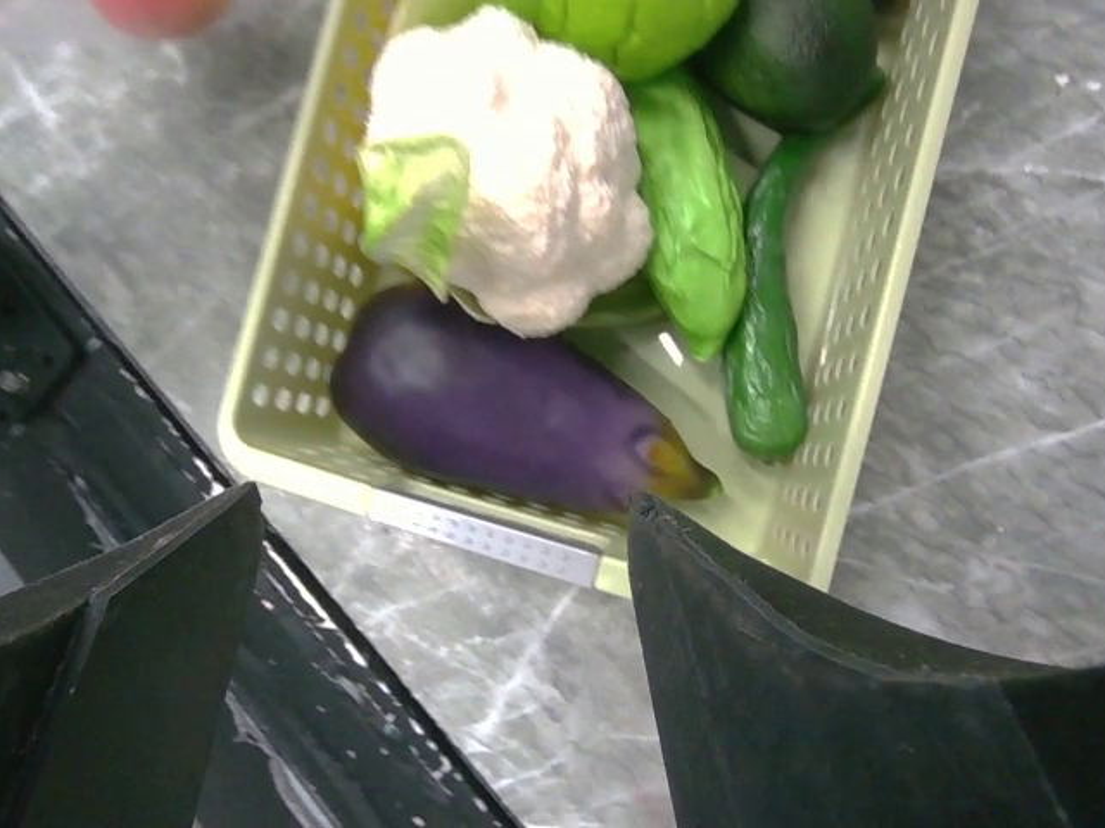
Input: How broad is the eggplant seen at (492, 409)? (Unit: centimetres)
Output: Best guess: 6.0 cm.
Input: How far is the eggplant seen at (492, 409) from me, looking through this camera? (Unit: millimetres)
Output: Roughly 264 mm.
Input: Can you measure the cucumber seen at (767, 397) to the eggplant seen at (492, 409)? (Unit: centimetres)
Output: I'd say 10.0 cm.
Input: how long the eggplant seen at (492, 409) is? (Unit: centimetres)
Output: It's 14.6 cm long.
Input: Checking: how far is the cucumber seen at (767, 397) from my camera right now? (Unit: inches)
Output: It's about 10.6 in away.
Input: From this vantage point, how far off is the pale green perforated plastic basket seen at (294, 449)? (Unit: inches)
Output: The camera is 11.5 in from the pale green perforated plastic basket seen at (294, 449).
